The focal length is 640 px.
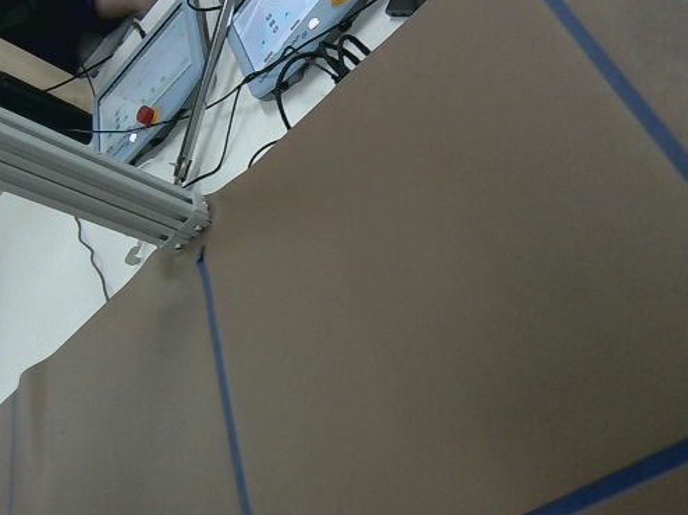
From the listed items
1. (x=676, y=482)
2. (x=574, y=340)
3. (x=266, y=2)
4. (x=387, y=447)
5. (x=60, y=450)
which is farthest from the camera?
(x=266, y=2)

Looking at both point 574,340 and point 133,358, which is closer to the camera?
point 574,340

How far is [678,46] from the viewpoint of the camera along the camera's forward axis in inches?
14.98

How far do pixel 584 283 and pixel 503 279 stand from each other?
0.05 metres

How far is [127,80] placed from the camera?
1.11 metres

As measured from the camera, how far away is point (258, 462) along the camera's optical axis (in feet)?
1.69

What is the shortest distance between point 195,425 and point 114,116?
2.306 ft

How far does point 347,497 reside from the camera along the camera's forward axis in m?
0.45

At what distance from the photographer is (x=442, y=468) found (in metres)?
0.41

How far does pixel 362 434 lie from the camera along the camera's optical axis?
17.92 inches

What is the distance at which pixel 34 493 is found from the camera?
2.442ft

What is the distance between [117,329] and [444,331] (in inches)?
17.13

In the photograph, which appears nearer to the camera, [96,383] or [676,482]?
[676,482]

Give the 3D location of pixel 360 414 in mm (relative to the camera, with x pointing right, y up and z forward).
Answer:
(11, -111, 461)

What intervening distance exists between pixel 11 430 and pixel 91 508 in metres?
0.24

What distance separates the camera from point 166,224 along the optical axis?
637 millimetres

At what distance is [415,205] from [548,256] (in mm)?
118

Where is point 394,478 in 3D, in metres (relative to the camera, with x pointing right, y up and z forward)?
(0.033, -0.145, 0.427)

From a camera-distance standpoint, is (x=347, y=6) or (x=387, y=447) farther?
(x=347, y=6)

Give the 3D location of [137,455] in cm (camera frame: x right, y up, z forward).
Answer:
(-20.0, -19.2, 63.1)

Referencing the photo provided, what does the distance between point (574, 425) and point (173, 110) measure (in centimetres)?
78.2

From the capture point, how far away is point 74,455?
2.327ft

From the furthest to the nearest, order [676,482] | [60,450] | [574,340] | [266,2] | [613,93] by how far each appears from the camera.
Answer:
[266,2] → [60,450] → [613,93] → [574,340] → [676,482]
